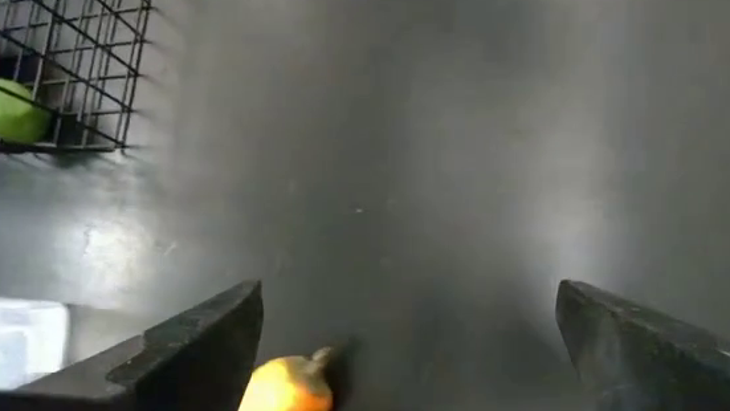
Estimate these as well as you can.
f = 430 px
Estimate depth: the surface at <52, 203>. [centimetres] Use a full sentence.
=> Seen from the camera, the surface at <52, 203> lies at a depth of 30.0 centimetres.
What's the z-distance of the surface at <48, 367> from the camera (centimetres)? Use a full sentence.
=> The distance from the camera to the surface at <48, 367> is 25.9 centimetres.
nearer the camera? the surface at <435, 406> or the surface at <290, 72>
Use a full sentence.
=> Comparing the surface at <435, 406> with the surface at <290, 72>, the nearer to the camera is the surface at <435, 406>.
Please give distance of the surface at <48, 367> from the surface at <435, 406>. [centimetres] Use a full sentence.
=> The distance of the surface at <48, 367> from the surface at <435, 406> is about 23.5 centimetres.
Camera distance of the surface at <358, 178> (centimetres)? Use a full sentence.
=> The camera's distance to the surface at <358, 178> comes out to 22.6 centimetres.
How long would a straight line from the surface at <256, 328> to the surface at <52, 203> be (centimetres)? Use a full sentence.
=> The straight-line distance between the surface at <256, 328> and the surface at <52, 203> is 27.8 centimetres.
